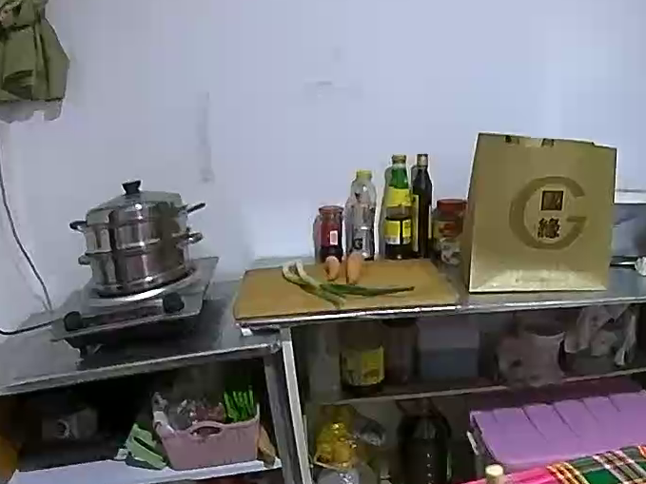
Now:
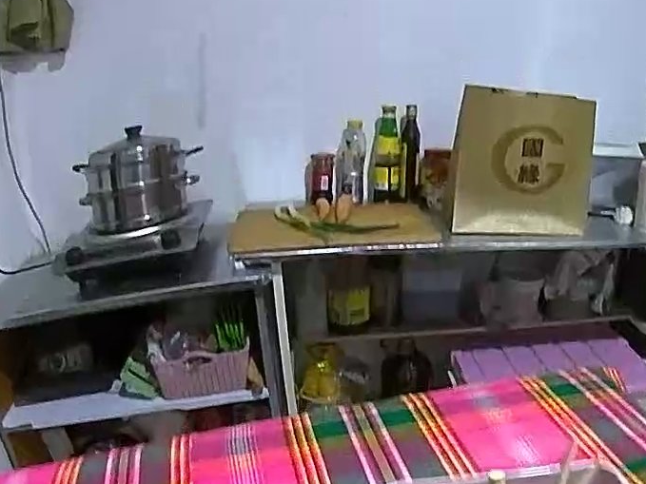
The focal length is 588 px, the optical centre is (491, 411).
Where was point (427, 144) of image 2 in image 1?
[440, 194]
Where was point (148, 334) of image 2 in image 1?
[154, 401]
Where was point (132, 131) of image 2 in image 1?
[130, 187]
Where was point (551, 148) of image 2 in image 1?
[571, 201]
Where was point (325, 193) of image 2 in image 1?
[335, 249]
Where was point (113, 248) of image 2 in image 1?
[115, 313]
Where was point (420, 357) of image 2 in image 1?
[439, 416]
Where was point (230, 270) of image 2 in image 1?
[237, 337]
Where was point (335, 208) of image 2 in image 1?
[345, 267]
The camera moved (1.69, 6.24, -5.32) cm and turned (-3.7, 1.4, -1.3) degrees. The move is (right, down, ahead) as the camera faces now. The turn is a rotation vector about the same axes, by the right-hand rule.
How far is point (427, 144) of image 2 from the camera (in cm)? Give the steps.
Match in image 1: (440, 194)
Lens distortion: too large to triangulate
Estimated depth ≈ 146.2 cm
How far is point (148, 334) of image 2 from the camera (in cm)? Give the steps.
Match in image 1: (154, 401)
Lens distortion: too large to triangulate
Estimated depth ≈ 110.7 cm
